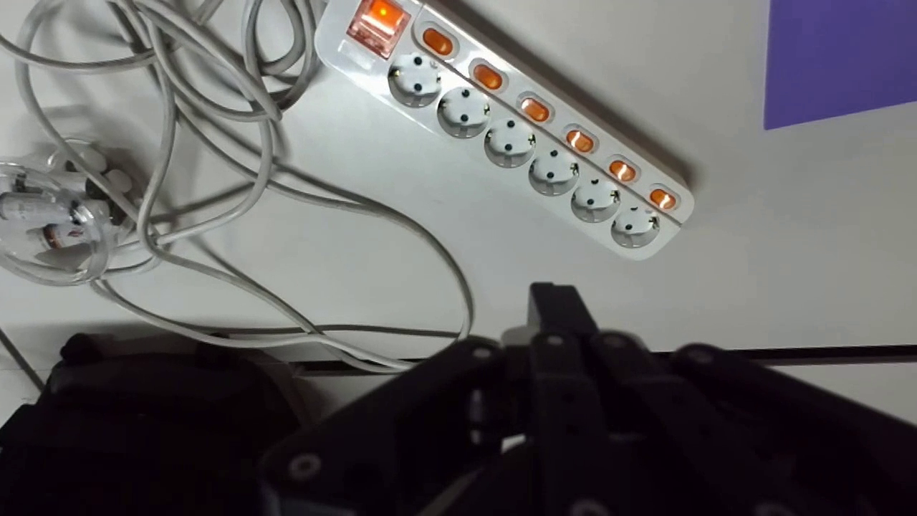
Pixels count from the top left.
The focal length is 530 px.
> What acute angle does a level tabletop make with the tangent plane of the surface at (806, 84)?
Around 1°
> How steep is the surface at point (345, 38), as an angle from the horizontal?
Around 2°
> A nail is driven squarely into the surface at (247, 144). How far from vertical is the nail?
Around 4°
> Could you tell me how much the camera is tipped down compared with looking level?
Around 56°
